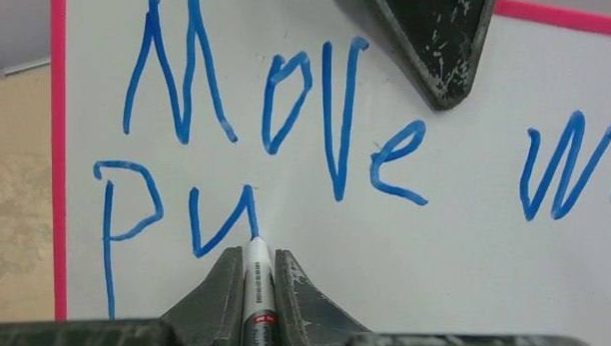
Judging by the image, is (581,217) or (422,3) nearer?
(422,3)

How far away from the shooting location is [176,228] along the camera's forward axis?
0.190 m

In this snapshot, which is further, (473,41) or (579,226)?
(579,226)

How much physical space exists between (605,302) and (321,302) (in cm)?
16.0

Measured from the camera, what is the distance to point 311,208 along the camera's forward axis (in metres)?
0.185

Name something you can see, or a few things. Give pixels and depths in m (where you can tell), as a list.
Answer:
- marker (260, 291)
- whiteboard (455, 239): 0.187 m

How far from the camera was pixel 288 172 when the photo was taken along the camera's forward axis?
180 mm

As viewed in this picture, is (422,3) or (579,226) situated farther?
(579,226)

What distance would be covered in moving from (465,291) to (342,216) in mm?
64

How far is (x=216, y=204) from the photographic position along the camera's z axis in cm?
18.6

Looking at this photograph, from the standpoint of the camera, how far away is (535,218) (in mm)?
182

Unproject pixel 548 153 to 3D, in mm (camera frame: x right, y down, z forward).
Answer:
(93, -7, 174)

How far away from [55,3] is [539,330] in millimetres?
243

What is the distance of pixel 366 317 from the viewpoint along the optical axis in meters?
0.200

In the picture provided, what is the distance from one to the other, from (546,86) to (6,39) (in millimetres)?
569

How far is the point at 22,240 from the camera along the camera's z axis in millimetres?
338

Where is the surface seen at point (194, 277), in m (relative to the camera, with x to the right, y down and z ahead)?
(-0.052, 0.049, 0.198)

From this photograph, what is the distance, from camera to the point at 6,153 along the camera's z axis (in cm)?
38.8
